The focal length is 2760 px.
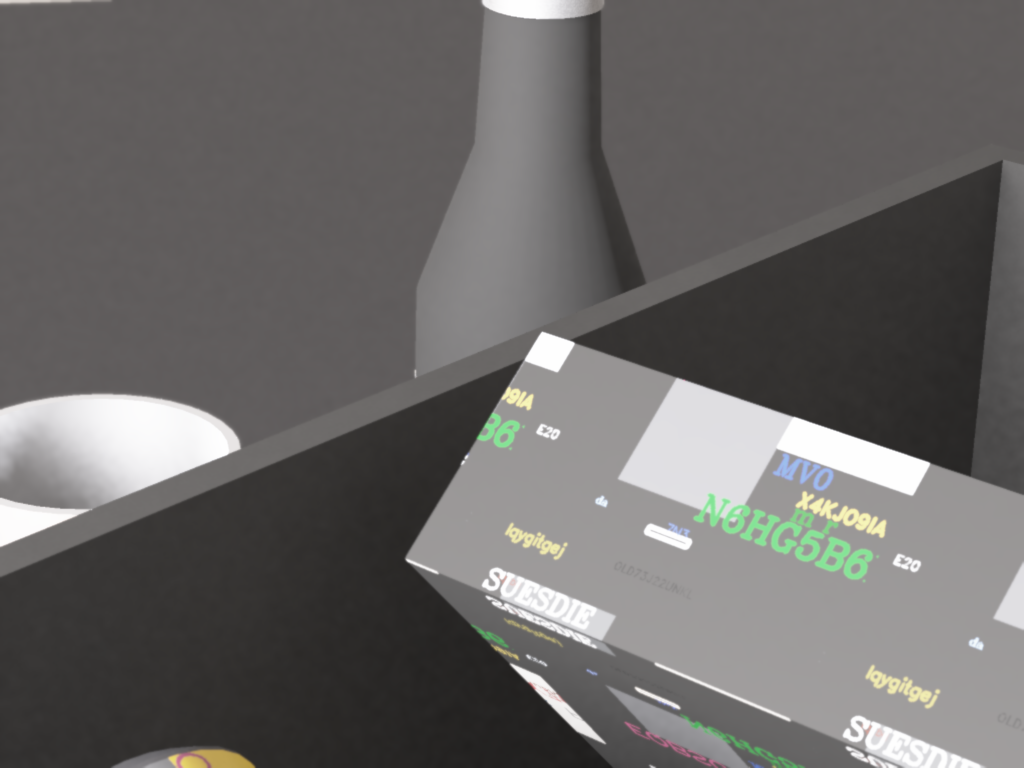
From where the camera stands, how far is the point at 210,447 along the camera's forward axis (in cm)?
69.3

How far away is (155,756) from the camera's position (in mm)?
441

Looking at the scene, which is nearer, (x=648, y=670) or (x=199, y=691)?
(x=648, y=670)

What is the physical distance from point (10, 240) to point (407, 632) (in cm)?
332.1

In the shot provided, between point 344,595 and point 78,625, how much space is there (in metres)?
0.072

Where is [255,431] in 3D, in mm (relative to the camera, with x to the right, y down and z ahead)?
(-301, 56, 3240)

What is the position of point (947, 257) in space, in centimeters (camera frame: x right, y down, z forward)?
(11.2, -3.3, 71.0)

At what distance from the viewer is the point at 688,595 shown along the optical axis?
1.588ft

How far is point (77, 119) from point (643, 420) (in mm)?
3922

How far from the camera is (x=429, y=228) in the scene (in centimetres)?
391.5

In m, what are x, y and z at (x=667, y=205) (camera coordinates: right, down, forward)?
(0.227, -0.261, 4.038)

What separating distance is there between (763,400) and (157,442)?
0.516ft

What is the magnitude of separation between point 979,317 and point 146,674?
297mm

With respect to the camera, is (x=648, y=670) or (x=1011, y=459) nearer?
(x=648, y=670)

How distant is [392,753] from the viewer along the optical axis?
0.585 m

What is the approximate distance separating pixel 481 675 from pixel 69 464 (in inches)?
6.14

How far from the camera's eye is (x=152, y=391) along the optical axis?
3341 millimetres

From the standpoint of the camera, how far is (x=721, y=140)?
4.337m

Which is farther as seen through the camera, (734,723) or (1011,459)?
(1011,459)

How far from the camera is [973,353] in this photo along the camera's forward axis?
736 mm

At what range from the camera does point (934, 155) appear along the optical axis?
429.7 cm

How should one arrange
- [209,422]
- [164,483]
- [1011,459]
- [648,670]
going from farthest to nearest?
[1011,459] → [209,422] → [164,483] → [648,670]

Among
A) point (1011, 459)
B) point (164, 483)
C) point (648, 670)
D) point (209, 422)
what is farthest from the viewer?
point (1011, 459)
